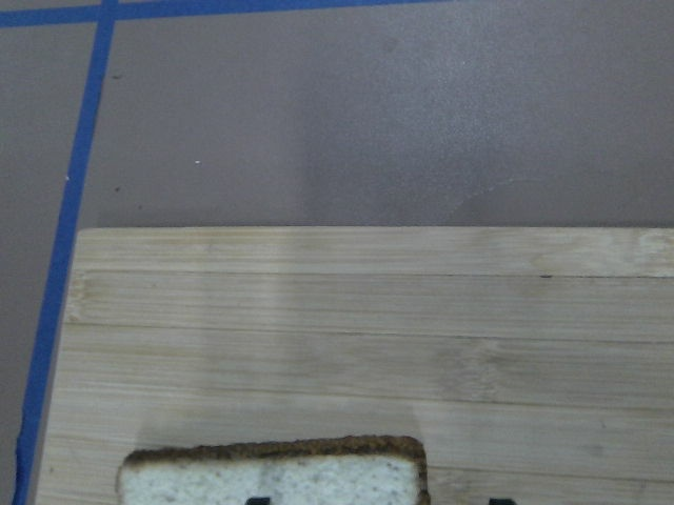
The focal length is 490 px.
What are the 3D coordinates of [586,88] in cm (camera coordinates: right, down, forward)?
(10.7, -7.0, 21.1)

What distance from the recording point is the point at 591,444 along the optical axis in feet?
0.544

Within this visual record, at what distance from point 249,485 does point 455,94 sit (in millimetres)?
182

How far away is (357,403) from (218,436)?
5.5cm

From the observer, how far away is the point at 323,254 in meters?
0.196

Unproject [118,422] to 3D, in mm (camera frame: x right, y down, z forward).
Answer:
(-87, 68, 192)

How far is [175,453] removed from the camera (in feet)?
0.591

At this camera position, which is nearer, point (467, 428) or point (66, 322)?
point (467, 428)

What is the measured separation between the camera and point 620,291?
175 millimetres

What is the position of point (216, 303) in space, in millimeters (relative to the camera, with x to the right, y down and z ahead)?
(-49, 21, 198)

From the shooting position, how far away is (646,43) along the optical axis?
212 mm

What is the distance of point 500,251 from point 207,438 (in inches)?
5.21

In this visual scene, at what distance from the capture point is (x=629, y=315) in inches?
6.79

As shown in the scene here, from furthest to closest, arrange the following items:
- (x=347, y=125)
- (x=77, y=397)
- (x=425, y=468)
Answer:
1. (x=347, y=125)
2. (x=77, y=397)
3. (x=425, y=468)

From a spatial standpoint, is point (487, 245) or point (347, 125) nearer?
point (487, 245)

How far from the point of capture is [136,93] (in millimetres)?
246

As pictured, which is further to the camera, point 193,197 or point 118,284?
point 193,197

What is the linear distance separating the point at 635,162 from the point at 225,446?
19.9 cm

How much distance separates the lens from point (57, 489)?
0.622ft

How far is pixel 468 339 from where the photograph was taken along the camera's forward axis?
0.180m

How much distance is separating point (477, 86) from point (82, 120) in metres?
0.195

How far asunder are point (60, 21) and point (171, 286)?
0.175 metres

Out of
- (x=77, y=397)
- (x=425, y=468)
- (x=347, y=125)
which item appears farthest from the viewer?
(x=347, y=125)
